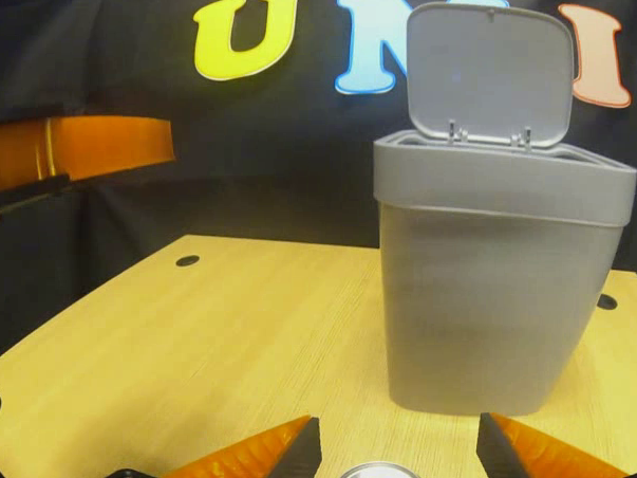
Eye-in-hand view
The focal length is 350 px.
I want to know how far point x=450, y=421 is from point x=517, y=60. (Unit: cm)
44 centimetres

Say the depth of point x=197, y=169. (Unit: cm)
77 centimetres

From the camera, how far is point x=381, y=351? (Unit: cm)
37 centimetres

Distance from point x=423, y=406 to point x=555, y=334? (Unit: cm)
15 centimetres

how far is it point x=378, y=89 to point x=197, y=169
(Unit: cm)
46 centimetres

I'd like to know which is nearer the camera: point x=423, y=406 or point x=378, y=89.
point x=423, y=406

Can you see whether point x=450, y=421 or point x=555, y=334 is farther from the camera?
point x=450, y=421

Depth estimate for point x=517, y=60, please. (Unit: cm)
27 centimetres

